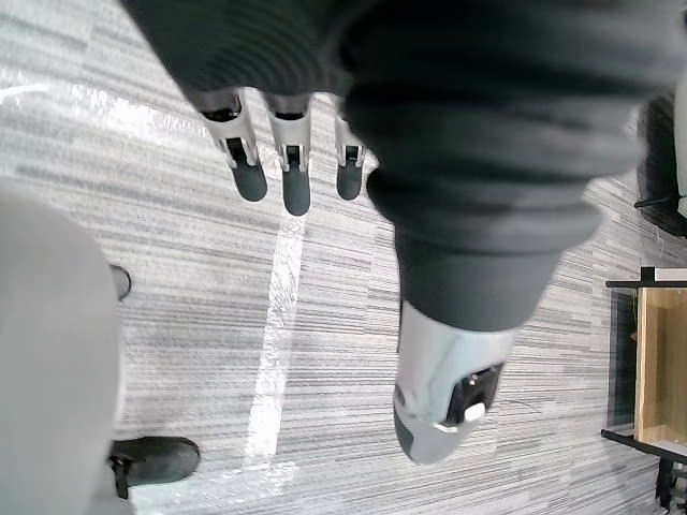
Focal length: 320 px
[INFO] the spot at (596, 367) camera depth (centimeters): 105
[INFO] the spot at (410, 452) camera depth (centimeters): 11
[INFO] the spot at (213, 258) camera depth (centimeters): 54
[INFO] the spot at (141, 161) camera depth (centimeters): 50
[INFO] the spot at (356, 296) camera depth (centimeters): 65
